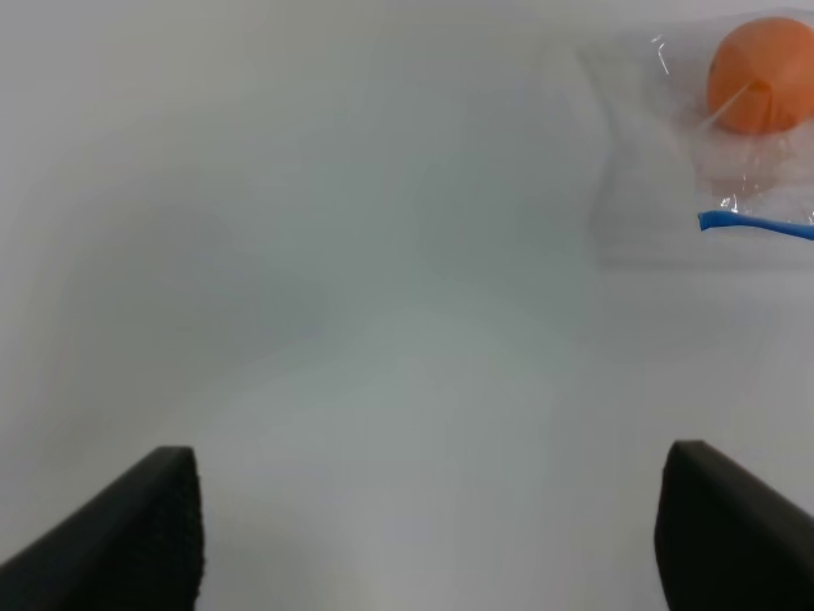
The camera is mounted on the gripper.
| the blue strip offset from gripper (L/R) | Right by 15.4 cm |
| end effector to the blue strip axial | 28.6 cm |
